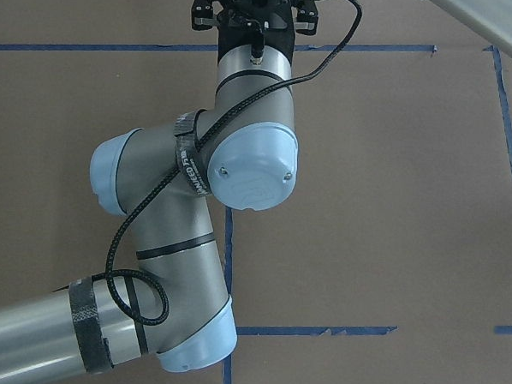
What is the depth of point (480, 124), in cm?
85.8
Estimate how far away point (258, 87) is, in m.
0.539
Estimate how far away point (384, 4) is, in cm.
92.8
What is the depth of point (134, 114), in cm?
86.1
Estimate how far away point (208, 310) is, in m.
0.531
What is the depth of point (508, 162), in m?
0.838
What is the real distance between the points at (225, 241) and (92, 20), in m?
0.395
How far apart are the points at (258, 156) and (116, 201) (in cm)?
15.4
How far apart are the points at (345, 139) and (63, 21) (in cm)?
45.8
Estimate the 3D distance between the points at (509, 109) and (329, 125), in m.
0.263
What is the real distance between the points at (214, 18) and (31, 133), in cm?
35.6
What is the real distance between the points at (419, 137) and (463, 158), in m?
0.066
